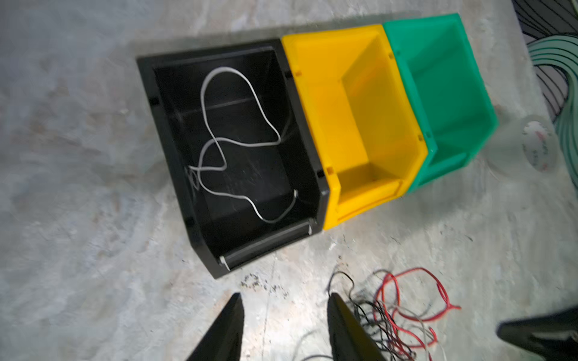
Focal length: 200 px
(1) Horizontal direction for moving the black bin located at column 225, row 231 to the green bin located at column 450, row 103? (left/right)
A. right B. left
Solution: A
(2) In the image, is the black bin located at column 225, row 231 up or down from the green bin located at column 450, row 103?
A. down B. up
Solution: A
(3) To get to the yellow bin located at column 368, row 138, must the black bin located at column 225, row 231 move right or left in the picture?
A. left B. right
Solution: B
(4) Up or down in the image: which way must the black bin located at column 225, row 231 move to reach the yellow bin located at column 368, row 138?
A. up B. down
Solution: A
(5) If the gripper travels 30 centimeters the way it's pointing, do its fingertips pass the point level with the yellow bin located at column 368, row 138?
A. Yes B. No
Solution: A
